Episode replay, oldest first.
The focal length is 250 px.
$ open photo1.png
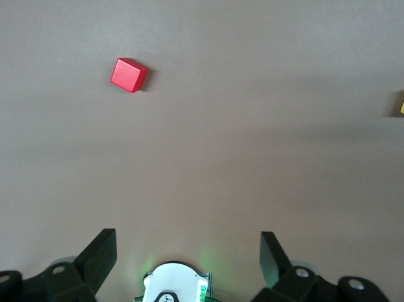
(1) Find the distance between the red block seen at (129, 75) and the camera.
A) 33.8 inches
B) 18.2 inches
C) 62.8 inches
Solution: B
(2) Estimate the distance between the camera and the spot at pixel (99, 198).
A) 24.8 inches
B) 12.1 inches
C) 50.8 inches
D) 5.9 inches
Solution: A
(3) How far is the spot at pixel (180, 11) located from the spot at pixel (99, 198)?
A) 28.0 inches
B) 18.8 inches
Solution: B
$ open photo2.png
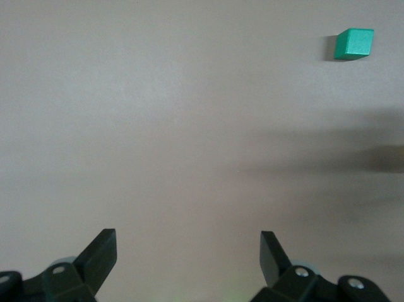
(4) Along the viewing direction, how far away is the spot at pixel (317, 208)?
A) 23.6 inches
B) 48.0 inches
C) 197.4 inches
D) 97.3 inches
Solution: A
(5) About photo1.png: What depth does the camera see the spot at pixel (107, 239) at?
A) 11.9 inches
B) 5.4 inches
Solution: B
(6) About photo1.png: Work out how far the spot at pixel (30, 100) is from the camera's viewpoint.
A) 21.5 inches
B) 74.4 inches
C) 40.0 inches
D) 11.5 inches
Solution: A
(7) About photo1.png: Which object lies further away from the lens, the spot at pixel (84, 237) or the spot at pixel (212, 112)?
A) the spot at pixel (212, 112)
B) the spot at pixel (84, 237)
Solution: B
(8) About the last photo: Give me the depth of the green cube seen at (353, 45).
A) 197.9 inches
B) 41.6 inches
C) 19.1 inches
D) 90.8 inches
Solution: C
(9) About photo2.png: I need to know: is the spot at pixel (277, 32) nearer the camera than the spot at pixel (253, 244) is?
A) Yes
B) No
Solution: A
